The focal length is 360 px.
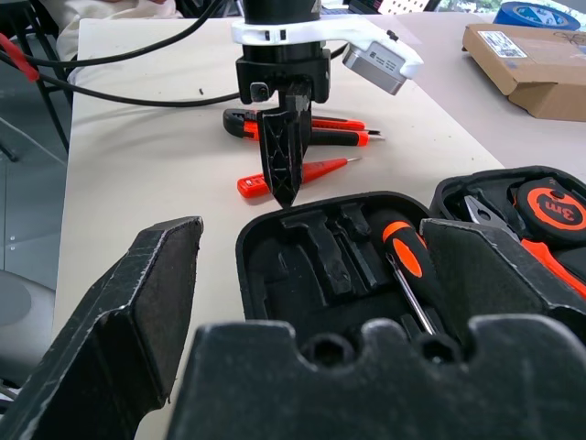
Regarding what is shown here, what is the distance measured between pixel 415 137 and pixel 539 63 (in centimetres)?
17.5

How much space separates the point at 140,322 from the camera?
2.39 inches

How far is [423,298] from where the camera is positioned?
0.218 m

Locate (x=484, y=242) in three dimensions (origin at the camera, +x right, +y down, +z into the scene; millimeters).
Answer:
(39, 5, 73)

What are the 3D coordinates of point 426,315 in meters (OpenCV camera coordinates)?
(0.079, 0.057, 0.209)

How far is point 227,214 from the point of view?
27.1 centimetres

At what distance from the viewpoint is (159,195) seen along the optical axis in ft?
0.918

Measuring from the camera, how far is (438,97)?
405 millimetres

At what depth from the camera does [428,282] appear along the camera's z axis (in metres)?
0.220

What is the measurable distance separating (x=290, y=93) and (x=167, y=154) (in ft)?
0.472

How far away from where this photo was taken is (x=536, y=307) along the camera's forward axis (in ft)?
0.195

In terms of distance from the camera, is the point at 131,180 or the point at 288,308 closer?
the point at 288,308

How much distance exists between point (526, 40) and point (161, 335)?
51.9 cm

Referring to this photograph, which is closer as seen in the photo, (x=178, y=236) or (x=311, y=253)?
(x=178, y=236)

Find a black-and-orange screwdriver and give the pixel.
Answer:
(333, 138)

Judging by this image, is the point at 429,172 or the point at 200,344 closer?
the point at 200,344

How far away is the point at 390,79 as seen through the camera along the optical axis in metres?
0.225

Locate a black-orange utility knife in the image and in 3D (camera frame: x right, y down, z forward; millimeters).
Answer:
(244,123), at (-41, -85, 331)

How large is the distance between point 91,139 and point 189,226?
0.280 meters
